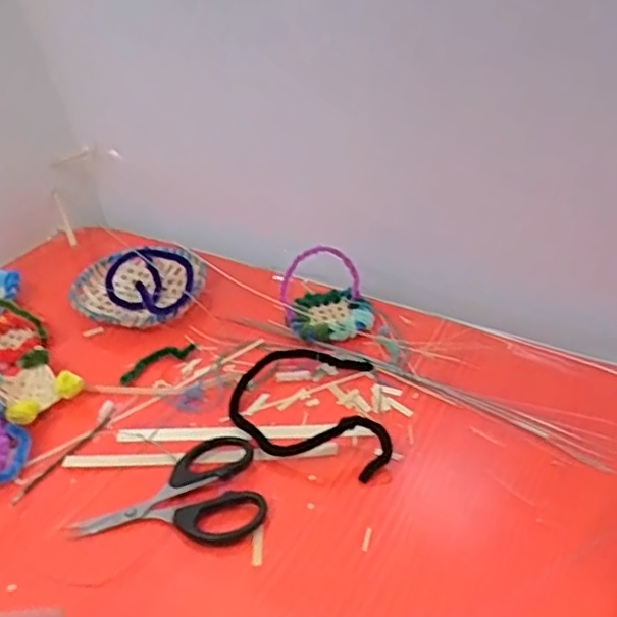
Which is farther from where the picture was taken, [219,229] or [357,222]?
[219,229]

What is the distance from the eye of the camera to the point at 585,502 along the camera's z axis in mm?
382

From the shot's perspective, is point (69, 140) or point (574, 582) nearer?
point (574, 582)

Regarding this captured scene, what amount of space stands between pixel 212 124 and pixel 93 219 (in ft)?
0.82

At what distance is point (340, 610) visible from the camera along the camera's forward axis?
1.118 feet

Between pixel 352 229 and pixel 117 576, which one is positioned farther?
pixel 352 229

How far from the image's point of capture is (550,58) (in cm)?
28.5

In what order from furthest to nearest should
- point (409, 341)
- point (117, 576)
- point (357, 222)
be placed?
point (357, 222), point (409, 341), point (117, 576)

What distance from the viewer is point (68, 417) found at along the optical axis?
0.48m

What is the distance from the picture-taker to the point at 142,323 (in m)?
0.55

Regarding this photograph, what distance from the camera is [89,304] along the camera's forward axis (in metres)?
0.57

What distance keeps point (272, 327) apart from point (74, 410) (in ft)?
0.52

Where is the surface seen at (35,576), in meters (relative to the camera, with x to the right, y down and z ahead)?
(-0.149, 0.146, 0.369)

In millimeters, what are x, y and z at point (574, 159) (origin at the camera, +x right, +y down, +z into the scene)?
(156, -87, 384)

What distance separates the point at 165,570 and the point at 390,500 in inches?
5.15

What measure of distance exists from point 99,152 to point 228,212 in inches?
6.13

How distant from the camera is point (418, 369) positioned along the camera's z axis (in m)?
0.48

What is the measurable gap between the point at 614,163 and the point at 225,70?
0.971 feet

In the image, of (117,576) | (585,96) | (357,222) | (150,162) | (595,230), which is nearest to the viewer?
(585,96)

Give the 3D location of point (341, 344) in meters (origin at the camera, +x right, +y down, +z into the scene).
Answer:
(0.025, 0.027, 0.504)

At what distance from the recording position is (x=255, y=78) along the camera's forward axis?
49.7 centimetres

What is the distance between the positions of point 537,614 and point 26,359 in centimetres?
37.5

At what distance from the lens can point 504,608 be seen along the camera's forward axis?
33.4cm
